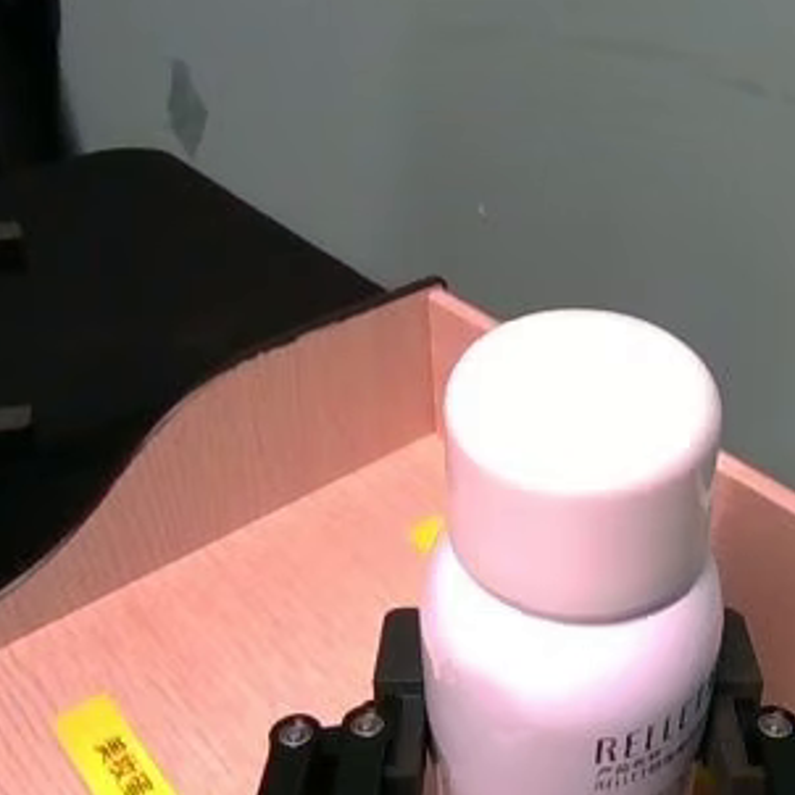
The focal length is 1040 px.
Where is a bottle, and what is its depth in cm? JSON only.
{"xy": [569, 604], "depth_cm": 12.0}
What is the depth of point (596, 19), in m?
0.411
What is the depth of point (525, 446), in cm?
11.5
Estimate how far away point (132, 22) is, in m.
0.771
